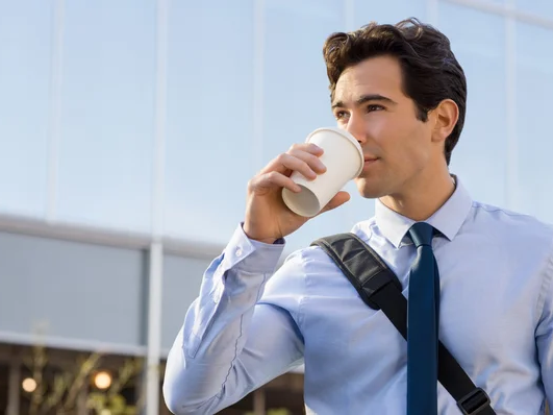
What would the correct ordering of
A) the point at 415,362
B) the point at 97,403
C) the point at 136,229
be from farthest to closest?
the point at 136,229, the point at 97,403, the point at 415,362

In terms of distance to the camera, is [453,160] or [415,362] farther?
[453,160]

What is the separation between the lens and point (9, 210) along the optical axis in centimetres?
1103

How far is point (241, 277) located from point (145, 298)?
8967 millimetres

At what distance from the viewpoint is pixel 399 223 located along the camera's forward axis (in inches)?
123

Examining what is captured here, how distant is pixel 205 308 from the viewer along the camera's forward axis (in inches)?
108

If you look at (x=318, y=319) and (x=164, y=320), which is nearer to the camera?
(x=318, y=319)

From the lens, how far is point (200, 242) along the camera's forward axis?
39.2ft

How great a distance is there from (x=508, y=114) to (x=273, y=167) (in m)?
11.4

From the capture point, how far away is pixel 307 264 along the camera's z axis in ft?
10.2

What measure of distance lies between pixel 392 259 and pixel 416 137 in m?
0.25

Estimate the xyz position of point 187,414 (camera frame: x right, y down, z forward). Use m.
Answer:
(-0.16, 0.37, 2.86)

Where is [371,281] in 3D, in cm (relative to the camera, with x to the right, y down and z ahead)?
(18, 14, 300)

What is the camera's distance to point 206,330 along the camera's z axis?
2.74m

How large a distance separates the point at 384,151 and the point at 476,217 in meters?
0.31

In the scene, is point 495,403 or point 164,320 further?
point 164,320

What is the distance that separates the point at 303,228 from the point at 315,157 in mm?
9871

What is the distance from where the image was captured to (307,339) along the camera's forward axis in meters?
2.99

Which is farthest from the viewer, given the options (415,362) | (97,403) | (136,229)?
(136,229)

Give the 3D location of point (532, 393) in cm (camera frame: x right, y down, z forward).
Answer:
(47, 34, 289)

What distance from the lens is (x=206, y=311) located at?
2.74m

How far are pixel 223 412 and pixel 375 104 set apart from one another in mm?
9691

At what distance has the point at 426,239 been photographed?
3031 millimetres
